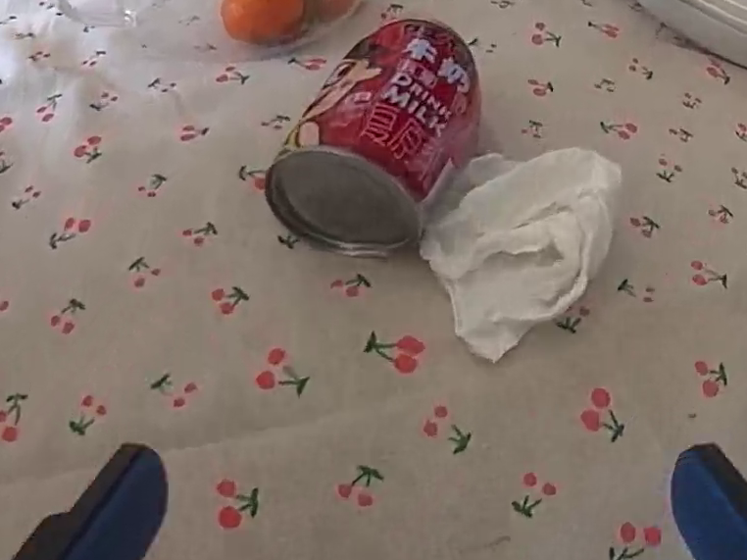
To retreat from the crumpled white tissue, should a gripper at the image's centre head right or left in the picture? Left
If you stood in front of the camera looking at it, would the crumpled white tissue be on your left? Yes
